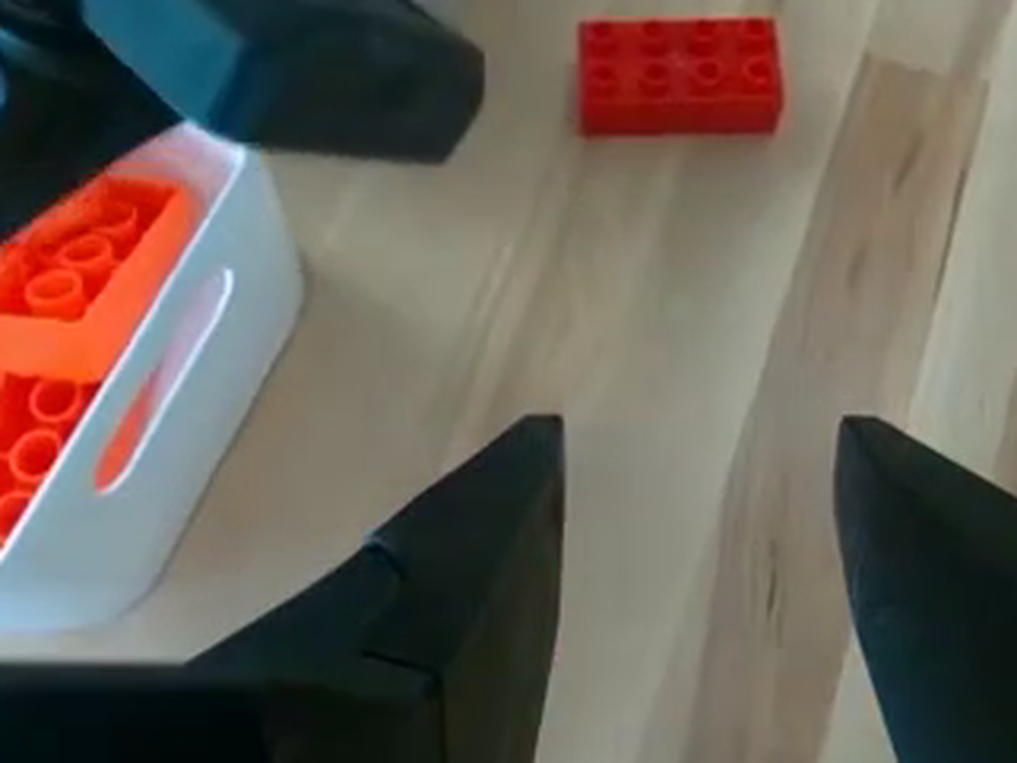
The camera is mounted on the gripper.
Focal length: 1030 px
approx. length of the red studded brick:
0.064m
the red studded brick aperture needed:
0.037m
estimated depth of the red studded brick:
0.317m
